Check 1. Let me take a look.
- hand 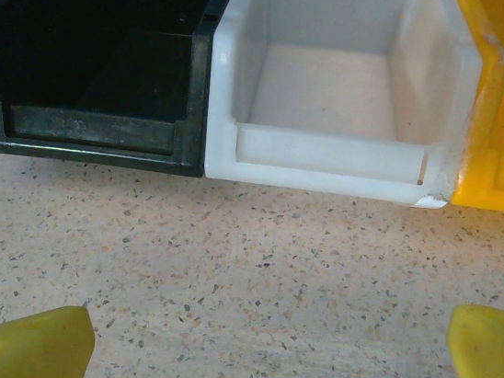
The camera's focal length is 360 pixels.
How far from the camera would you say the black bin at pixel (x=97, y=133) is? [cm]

18.7 cm.

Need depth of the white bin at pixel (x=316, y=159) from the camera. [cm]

17.3 cm.

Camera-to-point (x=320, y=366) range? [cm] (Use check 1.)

15.2 cm.

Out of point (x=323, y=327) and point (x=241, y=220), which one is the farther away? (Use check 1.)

Point (x=241, y=220).

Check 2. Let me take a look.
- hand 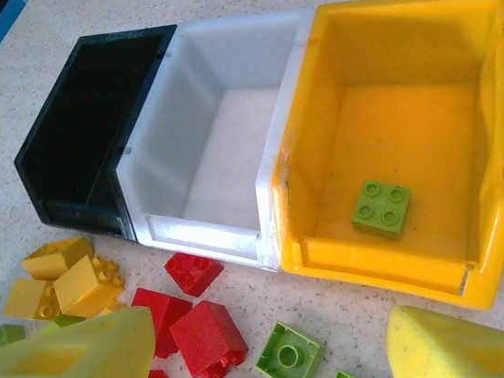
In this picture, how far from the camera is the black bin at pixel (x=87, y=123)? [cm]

36.5 cm.

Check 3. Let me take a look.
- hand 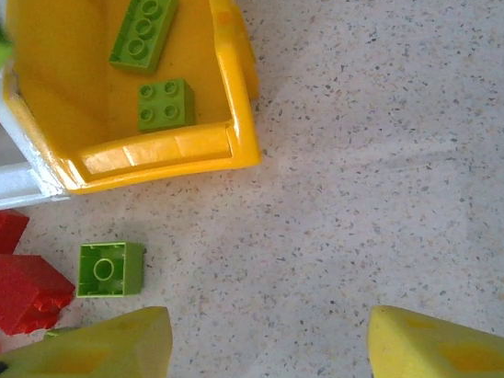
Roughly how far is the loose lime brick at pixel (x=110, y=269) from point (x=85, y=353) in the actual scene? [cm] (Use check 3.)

16.3 cm.

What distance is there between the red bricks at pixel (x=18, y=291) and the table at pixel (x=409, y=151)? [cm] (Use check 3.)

24.7 cm.

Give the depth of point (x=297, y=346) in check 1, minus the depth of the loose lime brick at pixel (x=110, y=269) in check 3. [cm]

-6.7 cm.

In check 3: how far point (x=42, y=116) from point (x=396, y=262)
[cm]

21.1 cm.

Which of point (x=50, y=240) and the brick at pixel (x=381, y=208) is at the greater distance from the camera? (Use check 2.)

Point (x=50, y=240).

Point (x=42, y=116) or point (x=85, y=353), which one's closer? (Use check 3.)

Point (x=85, y=353).

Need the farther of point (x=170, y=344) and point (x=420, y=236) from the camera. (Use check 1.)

Point (x=420, y=236).

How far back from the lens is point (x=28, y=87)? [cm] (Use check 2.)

51.7 cm.

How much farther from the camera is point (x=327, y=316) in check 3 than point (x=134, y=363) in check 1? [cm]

5.0 cm.

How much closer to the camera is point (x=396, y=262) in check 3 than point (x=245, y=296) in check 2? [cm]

6.7 cm.

